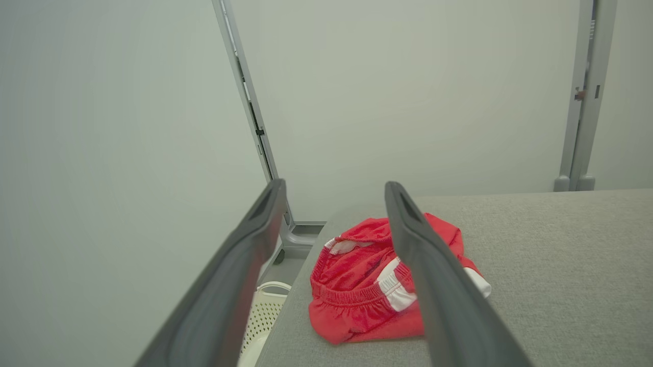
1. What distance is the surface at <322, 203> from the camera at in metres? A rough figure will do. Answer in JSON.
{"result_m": 1.02}
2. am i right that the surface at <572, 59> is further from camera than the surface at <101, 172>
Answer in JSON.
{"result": true}
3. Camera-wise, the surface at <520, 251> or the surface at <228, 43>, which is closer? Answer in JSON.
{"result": "surface at <520, 251>"}
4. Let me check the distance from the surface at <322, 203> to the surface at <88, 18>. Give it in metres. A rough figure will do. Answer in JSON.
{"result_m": 0.82}
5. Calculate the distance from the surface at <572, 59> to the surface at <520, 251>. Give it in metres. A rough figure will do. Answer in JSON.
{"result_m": 0.63}
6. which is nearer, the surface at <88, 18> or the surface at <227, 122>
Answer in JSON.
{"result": "surface at <88, 18>"}
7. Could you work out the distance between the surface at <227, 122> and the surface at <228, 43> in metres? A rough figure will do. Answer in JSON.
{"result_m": 0.25}
